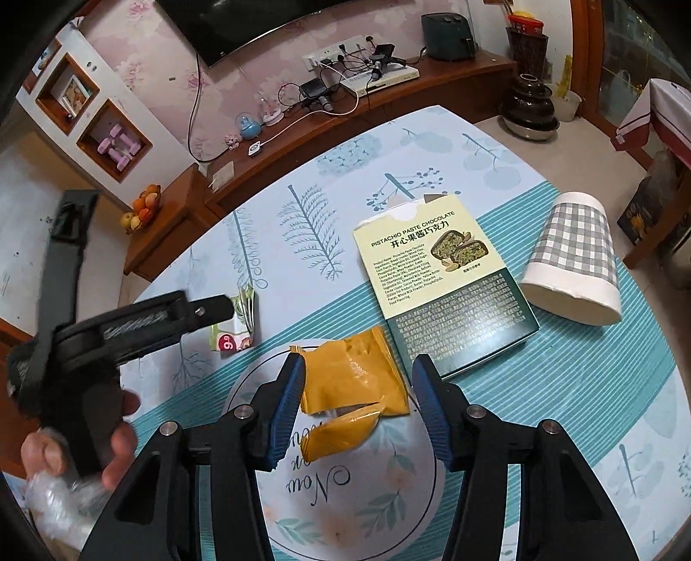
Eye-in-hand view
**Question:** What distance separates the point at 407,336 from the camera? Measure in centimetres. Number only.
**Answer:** 15.3

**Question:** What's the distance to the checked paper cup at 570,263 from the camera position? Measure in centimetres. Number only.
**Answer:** 12.9

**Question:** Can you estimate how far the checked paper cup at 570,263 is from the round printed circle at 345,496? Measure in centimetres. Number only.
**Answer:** 21.9

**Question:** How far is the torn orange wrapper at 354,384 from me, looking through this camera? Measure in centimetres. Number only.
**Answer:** 16.3

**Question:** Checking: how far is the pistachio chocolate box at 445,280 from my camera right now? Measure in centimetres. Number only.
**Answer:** 15.9

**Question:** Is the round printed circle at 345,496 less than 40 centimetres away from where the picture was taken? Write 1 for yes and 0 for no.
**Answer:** 1

